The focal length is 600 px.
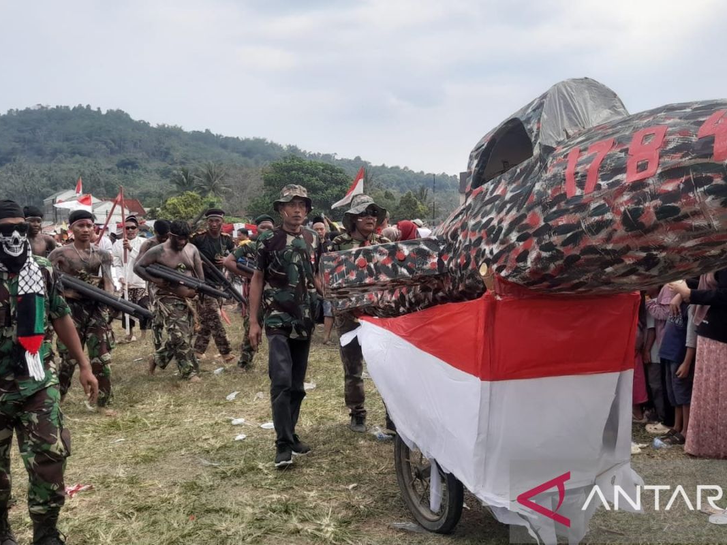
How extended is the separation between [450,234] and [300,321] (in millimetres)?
2060

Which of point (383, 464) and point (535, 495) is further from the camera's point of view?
point (383, 464)

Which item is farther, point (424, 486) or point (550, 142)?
point (424, 486)

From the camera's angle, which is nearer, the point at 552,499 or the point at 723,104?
the point at 723,104

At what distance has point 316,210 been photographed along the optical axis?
56675 mm

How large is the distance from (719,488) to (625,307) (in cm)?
197

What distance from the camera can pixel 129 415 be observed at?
20.2ft

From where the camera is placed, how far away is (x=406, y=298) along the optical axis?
11.4ft

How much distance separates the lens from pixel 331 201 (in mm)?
56960

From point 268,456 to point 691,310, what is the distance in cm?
366

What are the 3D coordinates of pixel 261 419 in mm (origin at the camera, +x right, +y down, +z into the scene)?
(-1009, 1449, 5884)

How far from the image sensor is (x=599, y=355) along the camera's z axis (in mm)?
2826

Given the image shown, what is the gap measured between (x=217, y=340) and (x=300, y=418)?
9.95 ft

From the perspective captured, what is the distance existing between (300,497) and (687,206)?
3090mm

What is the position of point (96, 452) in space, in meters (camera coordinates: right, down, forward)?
(-2.29, 1.54, 5.09)

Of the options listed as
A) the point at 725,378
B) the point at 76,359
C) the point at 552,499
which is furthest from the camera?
the point at 725,378

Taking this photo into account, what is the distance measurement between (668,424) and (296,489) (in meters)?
3.43

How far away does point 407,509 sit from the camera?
12.2 ft

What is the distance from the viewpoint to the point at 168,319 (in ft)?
24.8

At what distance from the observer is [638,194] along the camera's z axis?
190 centimetres

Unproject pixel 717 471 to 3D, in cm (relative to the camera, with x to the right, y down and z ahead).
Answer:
(253, 142, 427)

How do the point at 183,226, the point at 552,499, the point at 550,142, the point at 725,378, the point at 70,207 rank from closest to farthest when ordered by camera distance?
the point at 550,142
the point at 552,499
the point at 725,378
the point at 183,226
the point at 70,207

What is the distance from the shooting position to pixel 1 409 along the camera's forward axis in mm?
3227
